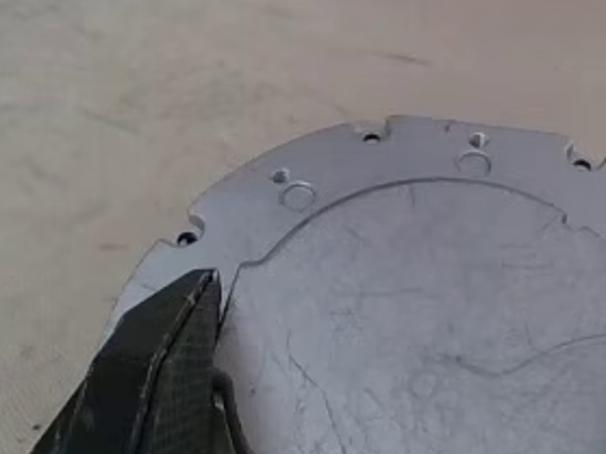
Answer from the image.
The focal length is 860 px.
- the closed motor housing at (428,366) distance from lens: 10 cm
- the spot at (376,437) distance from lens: 9 cm
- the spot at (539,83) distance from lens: 17 cm
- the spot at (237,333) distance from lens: 10 cm
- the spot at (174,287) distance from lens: 10 cm
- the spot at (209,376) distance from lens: 10 cm
